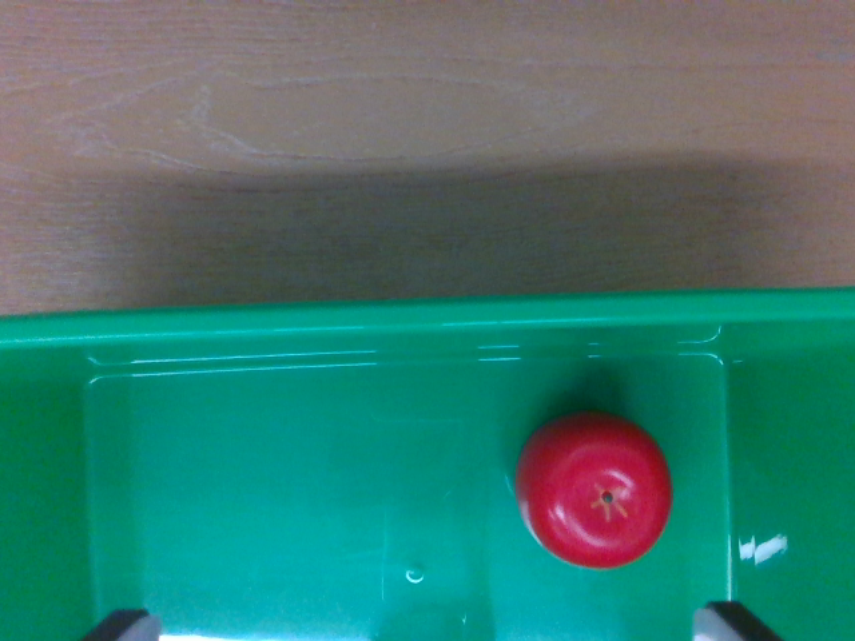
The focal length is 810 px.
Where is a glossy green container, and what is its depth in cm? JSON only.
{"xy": [259, 473], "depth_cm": 44.0}
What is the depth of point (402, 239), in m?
0.442
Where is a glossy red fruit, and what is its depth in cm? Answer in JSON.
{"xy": [592, 473], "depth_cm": 37.7}
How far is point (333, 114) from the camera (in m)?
0.438
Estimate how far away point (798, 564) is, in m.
0.393
